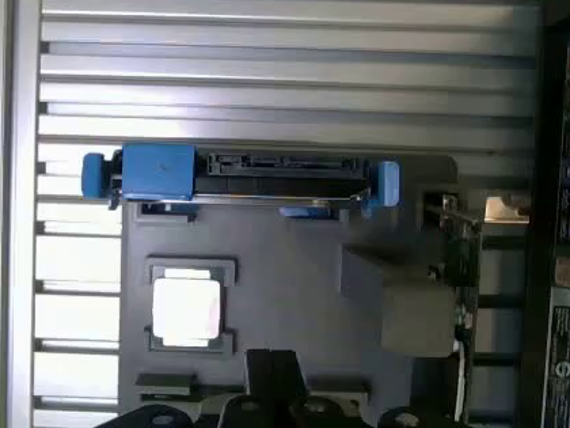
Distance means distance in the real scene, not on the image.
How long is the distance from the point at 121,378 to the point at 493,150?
0.287 metres

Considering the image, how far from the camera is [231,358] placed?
0.345 meters

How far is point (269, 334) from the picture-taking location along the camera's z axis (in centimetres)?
34.9

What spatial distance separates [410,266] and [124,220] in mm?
187

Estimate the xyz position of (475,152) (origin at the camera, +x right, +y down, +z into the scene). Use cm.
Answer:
(12.4, -4.0, 36.3)

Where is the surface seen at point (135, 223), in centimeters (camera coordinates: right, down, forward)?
(-9.8, 0.6, 34.0)

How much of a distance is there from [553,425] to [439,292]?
20.5 cm

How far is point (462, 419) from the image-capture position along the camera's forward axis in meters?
0.286

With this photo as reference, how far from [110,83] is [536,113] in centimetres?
27.5

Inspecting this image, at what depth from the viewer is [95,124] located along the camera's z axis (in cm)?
34.3

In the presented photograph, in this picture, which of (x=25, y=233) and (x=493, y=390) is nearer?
(x=25, y=233)

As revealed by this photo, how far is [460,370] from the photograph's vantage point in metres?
0.283

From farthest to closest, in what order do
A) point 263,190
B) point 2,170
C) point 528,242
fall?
point 528,242 → point 2,170 → point 263,190

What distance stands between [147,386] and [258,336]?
7.7cm

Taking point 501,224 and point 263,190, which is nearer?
point 263,190

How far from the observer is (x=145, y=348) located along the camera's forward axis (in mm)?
335

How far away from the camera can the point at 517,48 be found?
1.187 ft

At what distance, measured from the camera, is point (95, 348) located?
13.79 inches

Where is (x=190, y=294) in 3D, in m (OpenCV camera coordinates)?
(-0.059, 0.050, 0.331)

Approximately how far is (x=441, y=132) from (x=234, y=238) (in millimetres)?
153

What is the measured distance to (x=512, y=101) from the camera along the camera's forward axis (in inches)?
14.31

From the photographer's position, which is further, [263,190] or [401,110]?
[401,110]

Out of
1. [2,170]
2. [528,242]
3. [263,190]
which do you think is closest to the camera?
[263,190]
